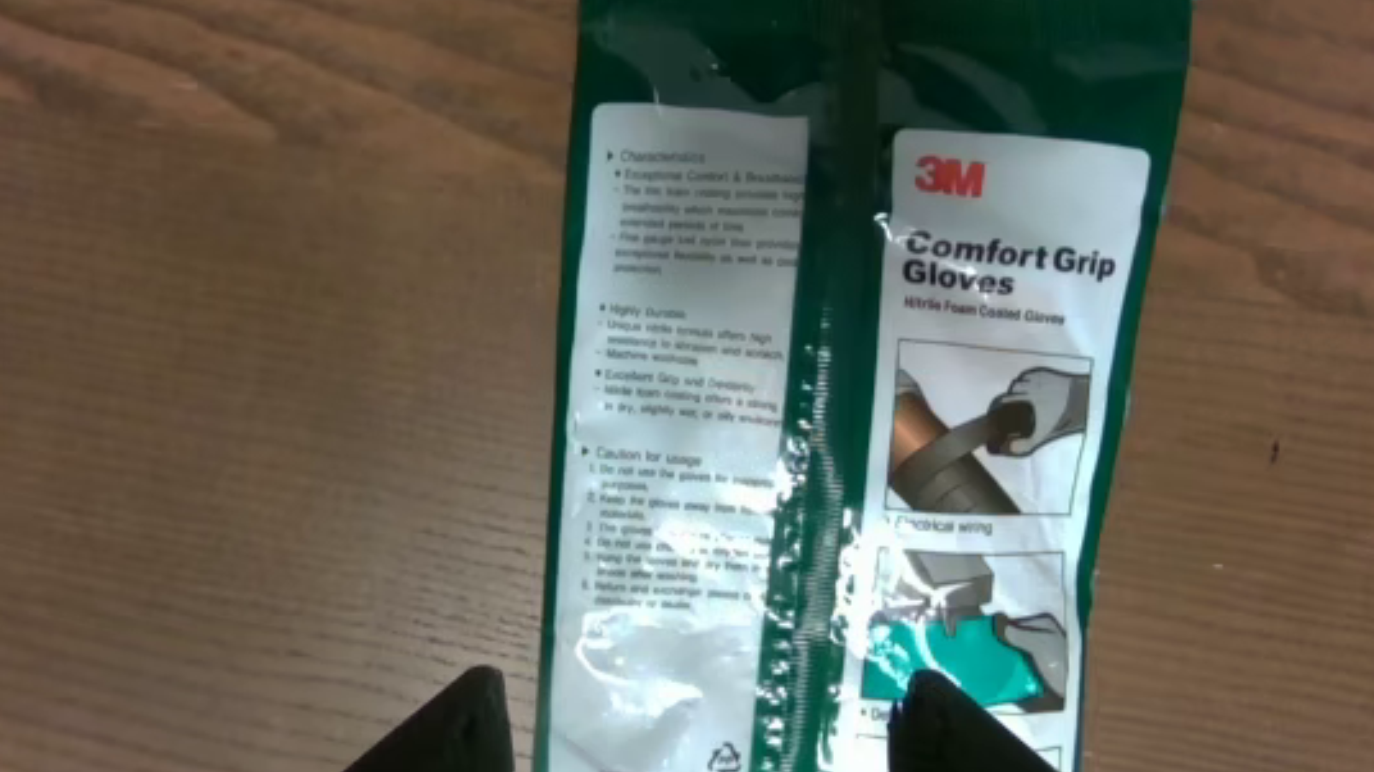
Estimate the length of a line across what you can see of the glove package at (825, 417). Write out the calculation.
True size ≈ 13.4 cm
Opposite edges: (560, 402), (1118, 434)
Size in pixels = √((1118 - 560)² + (434 - 402)²) = 559 px
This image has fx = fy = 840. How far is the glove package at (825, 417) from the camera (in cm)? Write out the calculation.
Distance from the camera = focal length · true size / size in pixels = 840 · 13.4 / 559 = 20.1 cm
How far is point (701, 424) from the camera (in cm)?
19.2
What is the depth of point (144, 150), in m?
0.199
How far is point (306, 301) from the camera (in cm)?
20.3
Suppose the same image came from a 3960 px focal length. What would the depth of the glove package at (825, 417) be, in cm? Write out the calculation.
Distance from the camera = focal length · true size / size in pixels = 3960 · 13.4 / 559 = 94.9 cm
